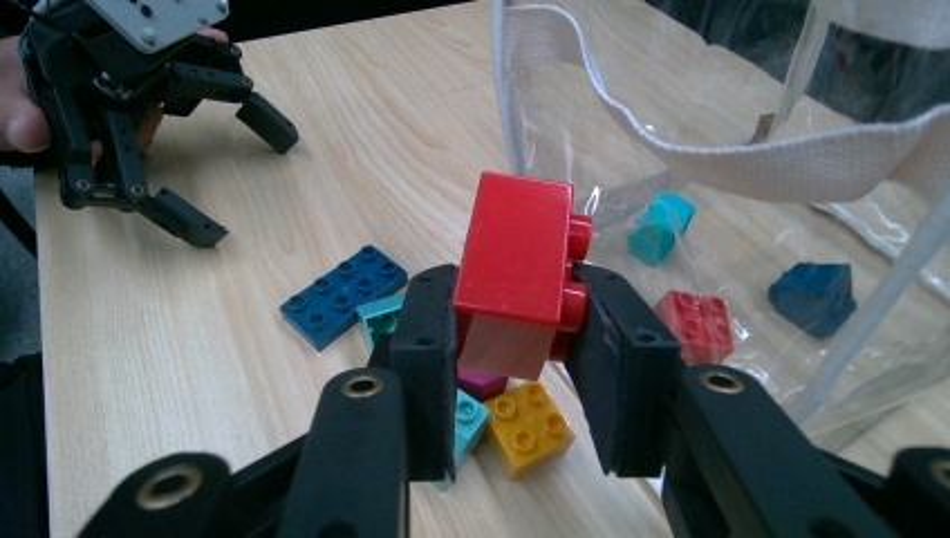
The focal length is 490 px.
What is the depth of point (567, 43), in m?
0.20
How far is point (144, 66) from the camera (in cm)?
23.9
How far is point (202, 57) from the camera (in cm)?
29.9
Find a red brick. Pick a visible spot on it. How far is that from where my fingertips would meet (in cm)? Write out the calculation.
Where the fingertips would meet: at (512, 297), depth ≈ 11.2 cm
Red brick: at (511, 247), depth ≈ 9.6 cm
Ahead = object depth − fingertip depth = 9.6 − 11.2 = -1.6 cm
Right of the fingertips ≈ -0.1 cm
Down from the fingertips ≈ -1.1 cm
Straight-line distance = √(ahead² + right² + down²) = √((-1.6)² + (-0.1)² + (-1.1)²) = 1.9 cm
